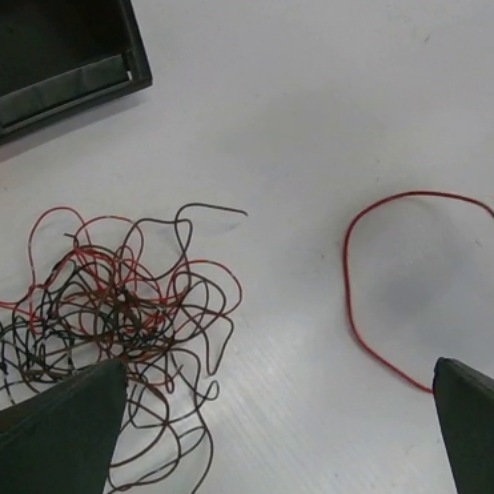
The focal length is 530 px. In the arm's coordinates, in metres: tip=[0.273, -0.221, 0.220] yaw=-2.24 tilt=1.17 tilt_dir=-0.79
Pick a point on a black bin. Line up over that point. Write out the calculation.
Black bin: pixel (31, 55)
Going straight down, the gripper lands at: (190, 421)
Error right in the picture ≈ -0.126 m
Error up in the picture ≈ 0.252 m
Picture right, in the arm's axes = (cos(yaw), sin(yaw)) = (cos(-2.24), sin(-2.24)) = (-0.620, -0.784)
Picture up, in the arm's axes = (-sin(yaw), cos(yaw)) = (0.784, -0.620)
Move = error right * picture right + error up * picture up = -0.126 * (-0.620, -0.784) + 0.252 * (0.784, -0.620) = (0.276, -0.057) m
Target = tip + move = (0.273, -0.221) + (0.276, -0.057) = (0.549, -0.278) m
Length of the move = sqrt(0.276^2 + (-0.057)^2) = 0.282 m
Lined up before the move (within 0.02 m)? 0.282 >= 0.02, so no
